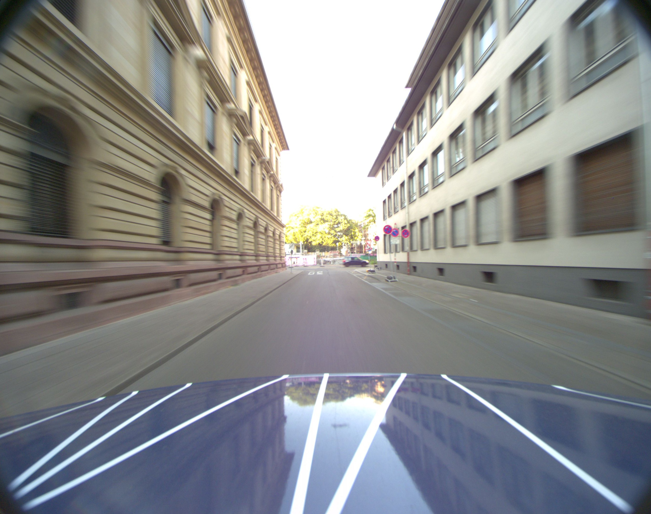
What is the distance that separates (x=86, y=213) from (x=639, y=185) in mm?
11643

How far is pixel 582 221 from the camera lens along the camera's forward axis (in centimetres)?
565

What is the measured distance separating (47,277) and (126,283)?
1.43 m

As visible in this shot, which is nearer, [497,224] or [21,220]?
[21,220]

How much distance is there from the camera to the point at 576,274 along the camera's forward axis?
18.6 ft

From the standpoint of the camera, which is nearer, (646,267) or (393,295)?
(646,267)

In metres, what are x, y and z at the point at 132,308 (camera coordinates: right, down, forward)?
(-4.99, 1.24, 5.87)

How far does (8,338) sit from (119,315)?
189cm

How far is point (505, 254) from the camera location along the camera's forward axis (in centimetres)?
791

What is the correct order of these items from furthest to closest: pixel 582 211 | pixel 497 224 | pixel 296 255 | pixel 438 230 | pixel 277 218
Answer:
pixel 296 255
pixel 277 218
pixel 438 230
pixel 497 224
pixel 582 211

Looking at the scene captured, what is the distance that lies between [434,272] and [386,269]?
1035 cm

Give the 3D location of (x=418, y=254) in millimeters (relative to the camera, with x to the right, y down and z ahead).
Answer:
(6123, -339, 15232)

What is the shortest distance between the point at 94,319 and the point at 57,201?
2.66m

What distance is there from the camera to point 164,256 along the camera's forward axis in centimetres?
789

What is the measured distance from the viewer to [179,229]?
27.8 ft

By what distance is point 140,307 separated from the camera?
6.10m

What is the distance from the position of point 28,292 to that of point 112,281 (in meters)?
1.48

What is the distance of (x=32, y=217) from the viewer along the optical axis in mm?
4422

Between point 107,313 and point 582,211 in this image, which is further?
point 582,211

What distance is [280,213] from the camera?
28.4 metres

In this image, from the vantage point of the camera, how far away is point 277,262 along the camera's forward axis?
80.9 ft

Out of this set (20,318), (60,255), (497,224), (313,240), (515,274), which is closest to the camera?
(20,318)

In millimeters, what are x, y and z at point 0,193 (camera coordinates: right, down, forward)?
(-5237, -1065, 3672)
